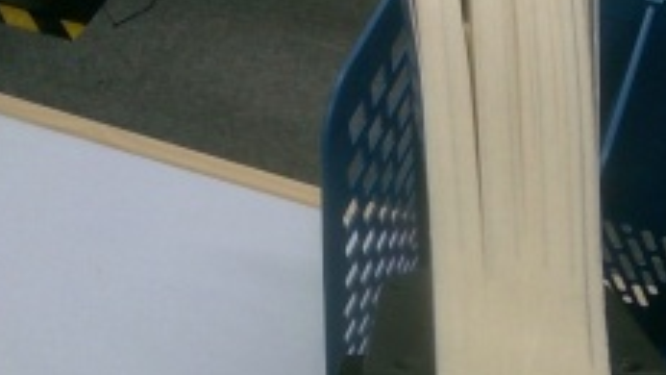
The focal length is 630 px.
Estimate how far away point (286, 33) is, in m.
1.40
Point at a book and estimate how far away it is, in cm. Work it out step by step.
Location: (520, 263)
Edge pixels: (435, 279), (602, 273)
Size in the image = √((602 − 435)² + (279 − 273)²) = 167 px
Physical size ≈ 2.1 cm
Depth = focal length × physical size / size in the image = 630 × 2.1 / 167 = 7.9 cm
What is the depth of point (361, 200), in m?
0.24
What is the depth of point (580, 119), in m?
0.08
